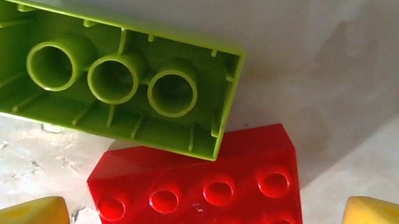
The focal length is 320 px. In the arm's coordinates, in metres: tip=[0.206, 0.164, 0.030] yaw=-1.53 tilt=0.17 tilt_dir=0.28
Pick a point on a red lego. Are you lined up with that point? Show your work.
Red lego: at (198, 195)
Where the gripper would land: (207, 206)
Gap right in the image: about -0.003 m
Gap up in the image: about 0.003 m
Image right, in the arm's axes = (cos(yaw), sin(yaw)) = (cos(-1.53), sin(-1.53)) = (0.041, -0.999)
Image up, in the arm's axes = (-sin(yaw), cos(yaw)) = (0.999, 0.041)
Move = gap right * image right + gap up * image up = -0.003 * (0.041, -0.999) + 0.003 * (0.999, 0.041) = (0.003, 0.003) m
New position = tip + move = (0.206, 0.164) + (0.003, 0.003) = (0.209, 0.167) m
Distance to move = sqrt(0.003^2 + 0.003^2) = 0.004 m
Lined up (within 0.02 m)? 0.004 < 0.02, so yes
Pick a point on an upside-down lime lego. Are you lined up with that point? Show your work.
Upside-down lime lego: at (112, 75)
Where the gripper would land: (207, 206)
Gap right in the image: about -0.028 m
Gap up in the image: about 0.038 m
Image right, in the arm's axes = (cos(yaw), sin(yaw)) = (cos(-1.53), sin(-1.53)) = (0.041, -0.999)
Image up, in the arm's axes = (-sin(yaw), cos(yaw)) = (0.999, 0.041)
Move = gap right * image right + gap up * image up = -0.028 * (0.041, -0.999) + 0.038 * (0.999, 0.041) = (0.037, 0.030) m
New position = tip + move = (0.206, 0.164) + (0.037, 0.030) = (0.243, 0.194) m
Distance to move = sqrt(0.037^2 + 0.030^2) = 0.048 m
Lined up (within 0.02 m)? 0.048 >= 0.02, so no
